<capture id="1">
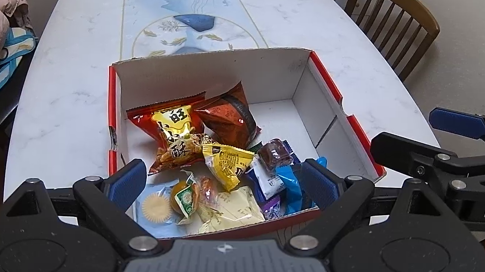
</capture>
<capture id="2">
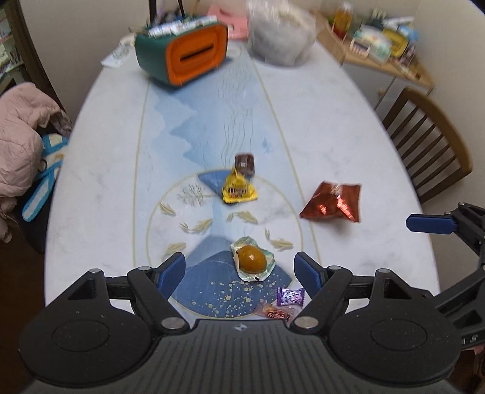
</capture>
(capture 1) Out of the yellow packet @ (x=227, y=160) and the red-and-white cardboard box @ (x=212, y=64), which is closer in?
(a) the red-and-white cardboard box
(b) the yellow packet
b
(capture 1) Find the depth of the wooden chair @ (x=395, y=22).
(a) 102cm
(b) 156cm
a
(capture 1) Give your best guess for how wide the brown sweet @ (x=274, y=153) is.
4cm.
